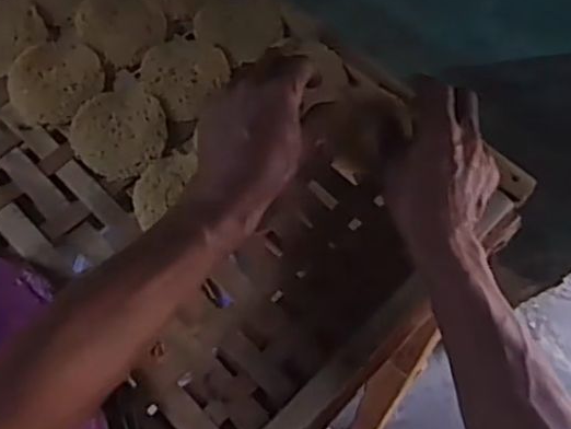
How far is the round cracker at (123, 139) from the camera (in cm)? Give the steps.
Endpoints: (67, 133), (168, 133)
Actual span ~ 8.4 cm
Span in pixels = 168 - 67 = 101 px
Focal length ~ 710 px
Depth = focal length * actual span / span in pixels = 710 * 8.4 / 101 = 59.0 cm
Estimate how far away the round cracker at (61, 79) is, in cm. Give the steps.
Endpoints: (6, 84), (104, 84)
Actual span ~ 8.5 cm
Span in pixels = 104 - 6 = 98 px
Depth = focal length * actual span / span in pixels = 710 * 8.5 / 98 = 61.6 cm
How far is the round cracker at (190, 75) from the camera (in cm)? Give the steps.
Endpoints: (221, 49), (167, 116)
Actual span ~ 7.5 cm
Span in pixels = sqrt((221 - 167)**2 + (116 - 49)**2) = 86 px
Depth = focal length * actual span / span in pixels = 710 * 7.5 / 86 = 61.9 cm
